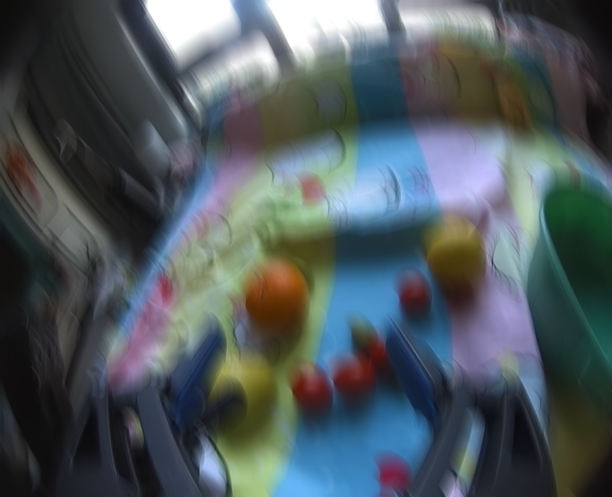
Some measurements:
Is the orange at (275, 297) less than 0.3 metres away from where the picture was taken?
yep
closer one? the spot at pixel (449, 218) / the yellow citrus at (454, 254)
the yellow citrus at (454, 254)
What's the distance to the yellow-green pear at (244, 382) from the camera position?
0.163 metres
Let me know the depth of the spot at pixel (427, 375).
0.072 metres
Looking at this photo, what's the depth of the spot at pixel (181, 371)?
0.076 metres
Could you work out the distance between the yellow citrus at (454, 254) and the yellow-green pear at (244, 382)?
0.195 metres
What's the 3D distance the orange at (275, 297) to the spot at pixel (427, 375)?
0.150 metres
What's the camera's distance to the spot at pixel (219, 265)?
0.327 metres
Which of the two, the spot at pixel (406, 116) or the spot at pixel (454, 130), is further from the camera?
the spot at pixel (406, 116)
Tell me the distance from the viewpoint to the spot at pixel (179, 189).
0.657 metres
